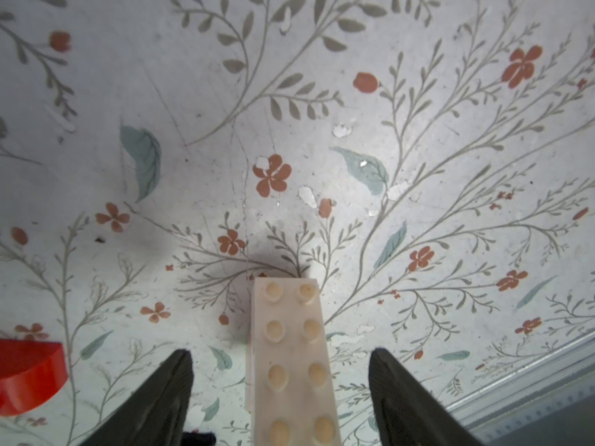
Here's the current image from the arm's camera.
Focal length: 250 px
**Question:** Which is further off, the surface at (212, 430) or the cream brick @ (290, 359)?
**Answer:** The surface at (212, 430)

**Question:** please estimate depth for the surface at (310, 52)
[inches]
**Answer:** Around 3.2 in

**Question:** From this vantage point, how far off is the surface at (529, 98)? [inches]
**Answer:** Around 4.1 in

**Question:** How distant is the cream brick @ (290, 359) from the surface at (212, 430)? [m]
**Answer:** Around 0.143 m

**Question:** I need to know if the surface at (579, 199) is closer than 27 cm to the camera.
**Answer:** Yep

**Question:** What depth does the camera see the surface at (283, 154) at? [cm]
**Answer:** Around 9.6 cm

